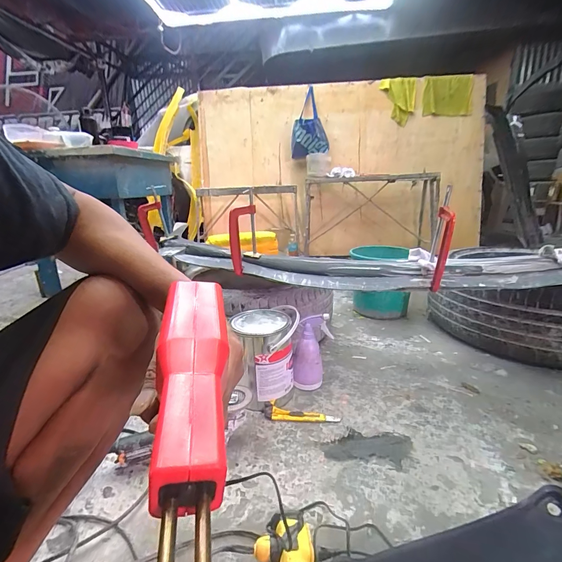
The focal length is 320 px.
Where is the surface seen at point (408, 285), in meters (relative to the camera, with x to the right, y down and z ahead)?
(0.329, 0.011, 0.828)

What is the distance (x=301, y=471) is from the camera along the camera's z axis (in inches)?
24.92

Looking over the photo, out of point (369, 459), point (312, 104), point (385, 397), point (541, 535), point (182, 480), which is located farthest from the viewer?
point (312, 104)

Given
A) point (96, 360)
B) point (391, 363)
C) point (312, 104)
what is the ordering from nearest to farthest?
point (96, 360)
point (391, 363)
point (312, 104)

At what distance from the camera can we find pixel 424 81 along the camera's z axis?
2340 mm

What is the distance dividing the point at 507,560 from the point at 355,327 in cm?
89.0

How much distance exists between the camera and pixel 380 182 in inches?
86.09

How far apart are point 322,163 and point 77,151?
1.453 m

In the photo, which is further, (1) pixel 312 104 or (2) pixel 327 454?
(1) pixel 312 104

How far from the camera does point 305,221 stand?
7.174 feet

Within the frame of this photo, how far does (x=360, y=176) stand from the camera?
2181mm

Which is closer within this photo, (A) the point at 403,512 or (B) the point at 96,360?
(B) the point at 96,360

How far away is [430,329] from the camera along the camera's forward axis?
1.218m

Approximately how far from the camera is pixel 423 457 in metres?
0.651

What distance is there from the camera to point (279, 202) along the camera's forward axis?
2321mm

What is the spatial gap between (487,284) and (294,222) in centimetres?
165.5

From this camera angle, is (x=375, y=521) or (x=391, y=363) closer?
(x=375, y=521)

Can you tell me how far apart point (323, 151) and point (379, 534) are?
7.237 feet

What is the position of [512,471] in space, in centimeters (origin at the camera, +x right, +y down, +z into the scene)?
(44.7, 36.7, 62.1)

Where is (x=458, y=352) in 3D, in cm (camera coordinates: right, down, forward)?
(58.3, 23.3, 105.7)

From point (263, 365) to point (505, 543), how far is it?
0.501 meters

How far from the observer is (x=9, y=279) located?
2200 millimetres

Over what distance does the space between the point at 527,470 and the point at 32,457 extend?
805 millimetres
